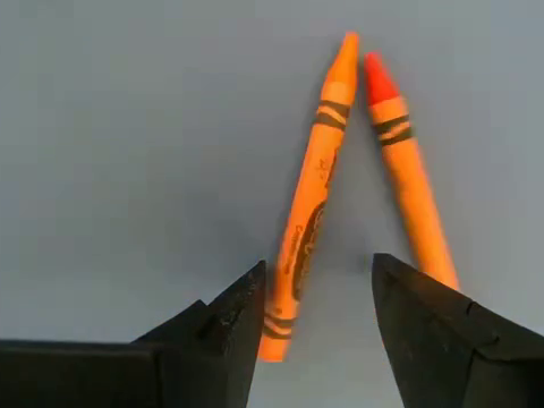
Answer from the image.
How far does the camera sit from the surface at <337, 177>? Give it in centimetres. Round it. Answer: 11 centimetres.
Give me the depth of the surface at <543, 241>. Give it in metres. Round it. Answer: Approximately 0.12 metres.
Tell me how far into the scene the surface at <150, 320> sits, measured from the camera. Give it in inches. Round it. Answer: 5 inches, roughly.
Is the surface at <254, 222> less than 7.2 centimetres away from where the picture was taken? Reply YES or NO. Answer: NO.
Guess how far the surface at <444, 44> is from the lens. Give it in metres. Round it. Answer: Maybe 0.11 metres.
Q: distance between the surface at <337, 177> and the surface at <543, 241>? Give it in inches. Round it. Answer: Approximately 3 inches.
